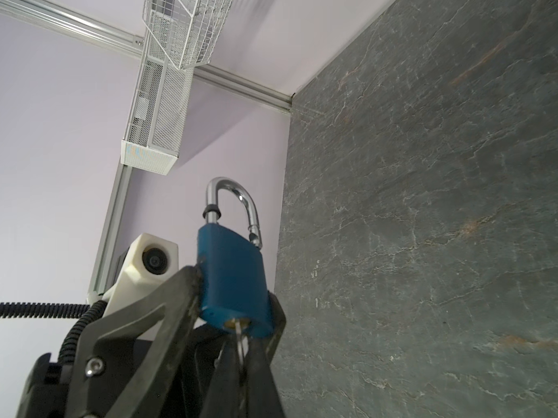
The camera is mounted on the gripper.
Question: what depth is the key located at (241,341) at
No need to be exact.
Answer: Maybe 4 inches.

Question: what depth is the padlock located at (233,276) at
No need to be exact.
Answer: Maybe 4 inches.

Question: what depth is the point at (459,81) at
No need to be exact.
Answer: Maybe 14 inches.

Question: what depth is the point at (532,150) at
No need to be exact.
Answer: Maybe 11 inches.

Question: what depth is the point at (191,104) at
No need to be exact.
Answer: Maybe 27 inches.

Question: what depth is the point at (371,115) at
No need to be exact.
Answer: Maybe 19 inches.

